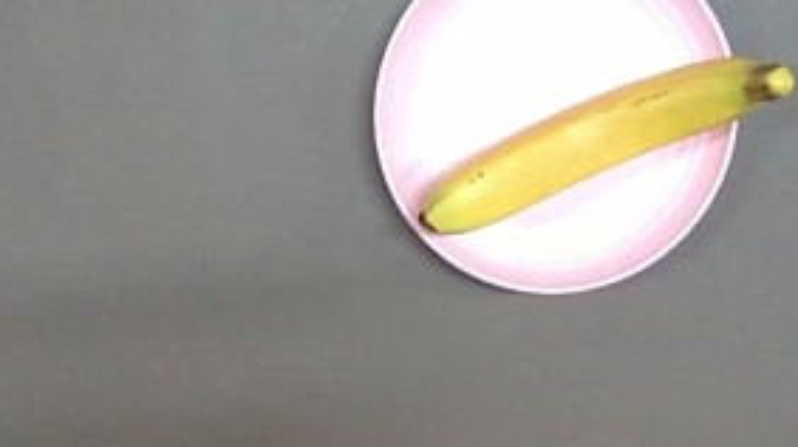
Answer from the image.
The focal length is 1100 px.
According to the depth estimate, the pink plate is 60 cm from the camera.
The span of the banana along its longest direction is 20 cm.
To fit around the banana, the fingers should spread 4 cm.
